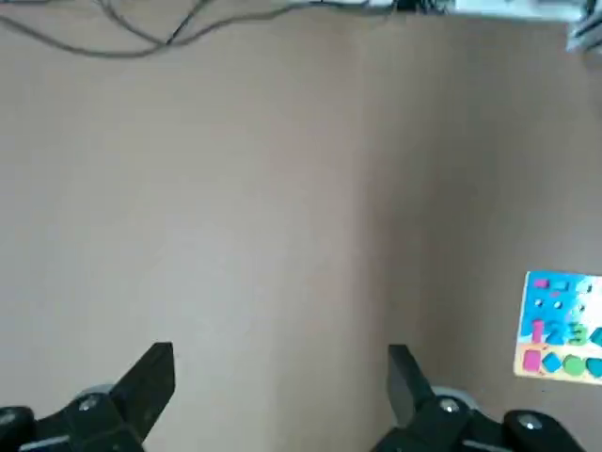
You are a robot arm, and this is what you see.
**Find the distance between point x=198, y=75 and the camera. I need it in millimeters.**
601 mm.

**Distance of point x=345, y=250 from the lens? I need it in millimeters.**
609 mm.

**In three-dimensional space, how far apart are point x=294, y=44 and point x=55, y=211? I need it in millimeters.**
492 mm.

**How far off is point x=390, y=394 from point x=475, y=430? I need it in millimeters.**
43 mm.

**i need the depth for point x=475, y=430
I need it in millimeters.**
90 mm.

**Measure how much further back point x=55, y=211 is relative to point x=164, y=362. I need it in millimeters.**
486 mm.

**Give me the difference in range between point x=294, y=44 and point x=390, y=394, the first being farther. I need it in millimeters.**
464 mm.

